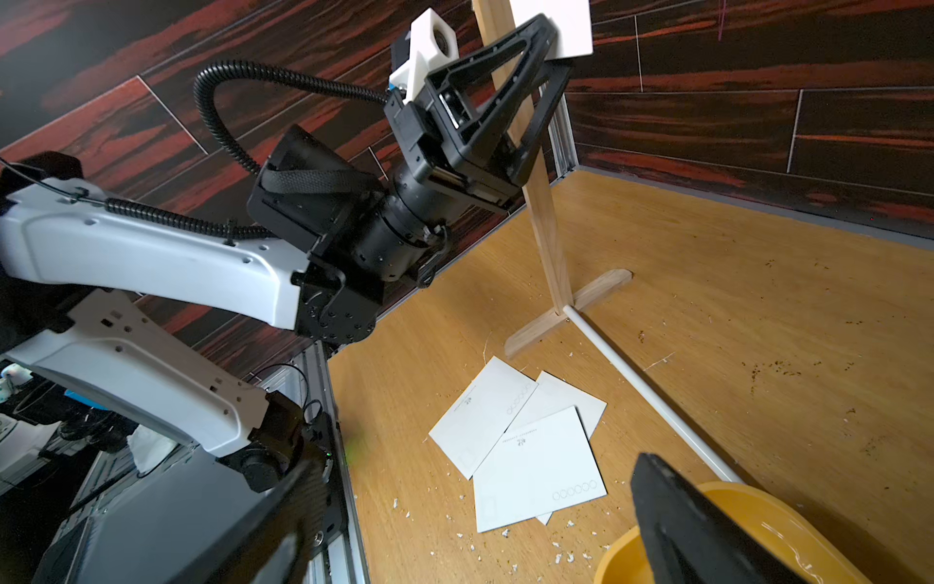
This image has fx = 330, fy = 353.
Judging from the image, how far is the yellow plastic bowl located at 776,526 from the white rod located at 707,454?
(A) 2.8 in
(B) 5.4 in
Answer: (A) 2.8 in
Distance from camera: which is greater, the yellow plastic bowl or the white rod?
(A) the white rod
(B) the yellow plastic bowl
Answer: (A) the white rod
